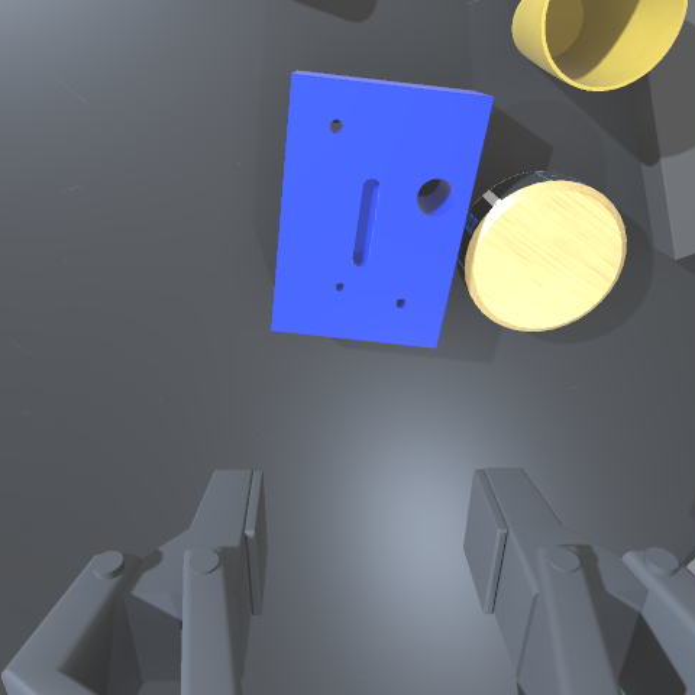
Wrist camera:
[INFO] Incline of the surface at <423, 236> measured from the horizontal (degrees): 0 deg
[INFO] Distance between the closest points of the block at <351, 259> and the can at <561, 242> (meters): 0.008 m
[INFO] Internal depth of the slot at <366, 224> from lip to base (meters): 0.006 m
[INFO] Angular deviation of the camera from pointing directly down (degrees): 27 deg
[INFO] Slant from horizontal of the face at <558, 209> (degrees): 0 deg
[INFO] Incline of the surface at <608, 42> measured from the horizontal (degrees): 82 deg
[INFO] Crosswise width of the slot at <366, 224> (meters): 0.009 m
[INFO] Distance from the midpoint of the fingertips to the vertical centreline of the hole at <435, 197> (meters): 0.048 m
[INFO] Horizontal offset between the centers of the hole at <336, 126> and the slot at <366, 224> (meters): 0.049 m
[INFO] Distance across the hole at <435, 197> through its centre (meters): 0.019 m
